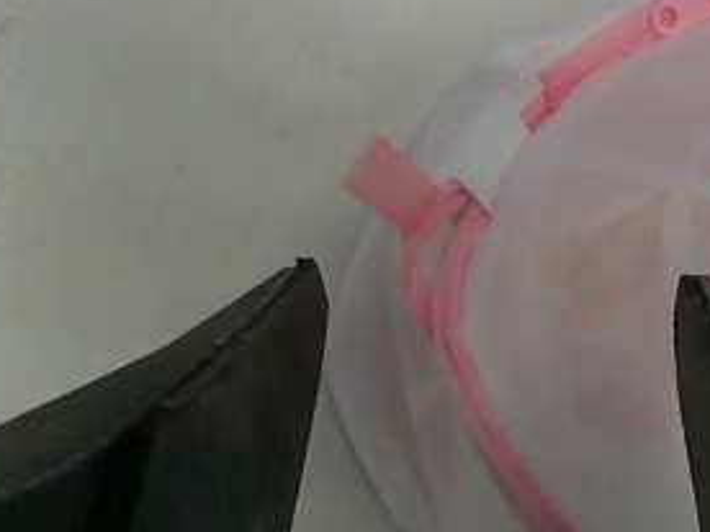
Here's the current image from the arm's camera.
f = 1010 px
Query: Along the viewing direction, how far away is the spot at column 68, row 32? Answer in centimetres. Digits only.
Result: 28.7
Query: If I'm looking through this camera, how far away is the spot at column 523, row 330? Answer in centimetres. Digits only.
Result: 19.4
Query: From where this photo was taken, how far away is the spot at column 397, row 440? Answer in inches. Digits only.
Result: 12.3
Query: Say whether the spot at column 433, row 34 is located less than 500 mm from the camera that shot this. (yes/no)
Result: Yes.
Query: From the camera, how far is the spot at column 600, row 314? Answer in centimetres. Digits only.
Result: 19.3
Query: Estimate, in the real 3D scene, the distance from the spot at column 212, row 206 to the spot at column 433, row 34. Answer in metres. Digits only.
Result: 0.094
